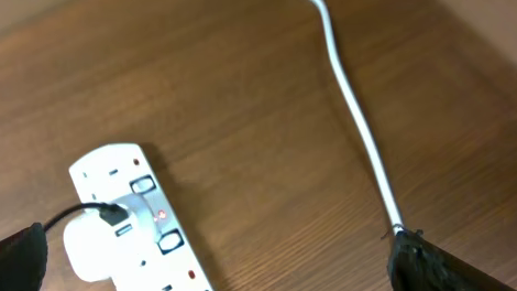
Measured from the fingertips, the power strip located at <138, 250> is 7.5 inches away.
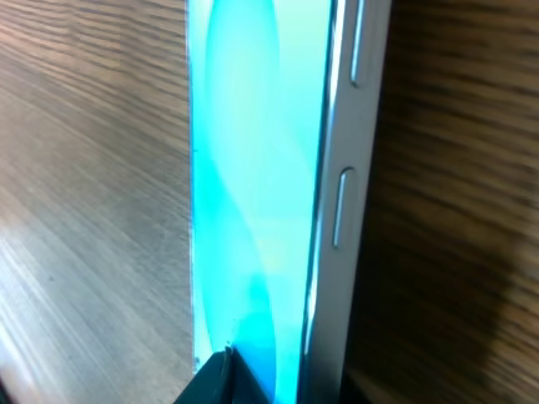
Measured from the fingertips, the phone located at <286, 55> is 2.7 inches away.
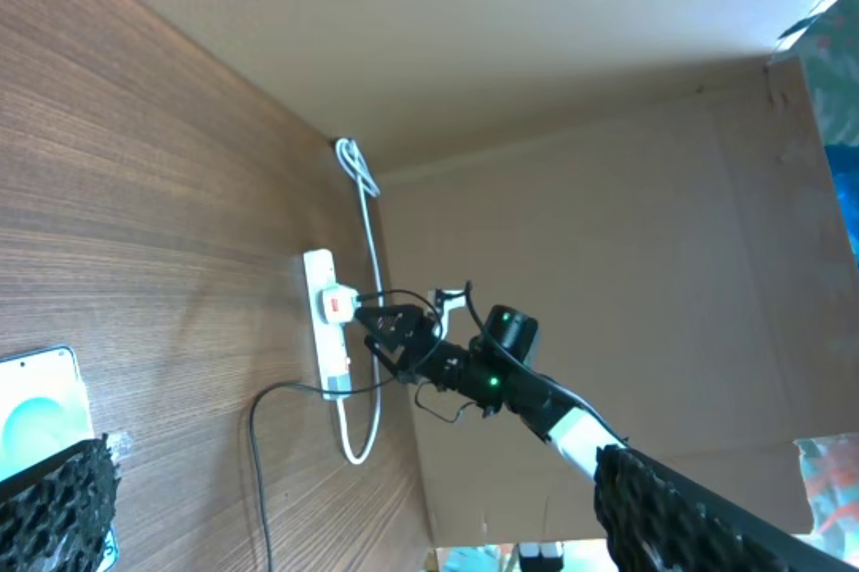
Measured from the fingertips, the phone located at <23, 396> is 11.0 inches away.
